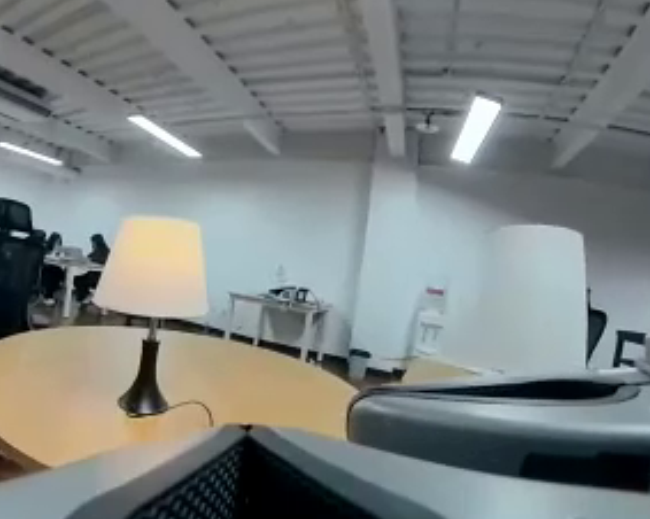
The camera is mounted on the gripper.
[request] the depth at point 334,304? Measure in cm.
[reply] 450.8
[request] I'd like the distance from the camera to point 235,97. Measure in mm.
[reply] 3361
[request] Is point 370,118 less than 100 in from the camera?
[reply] No.
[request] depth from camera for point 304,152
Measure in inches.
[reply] 183.5
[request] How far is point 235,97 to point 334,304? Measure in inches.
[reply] 108.9
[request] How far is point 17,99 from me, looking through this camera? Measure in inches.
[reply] 114.7
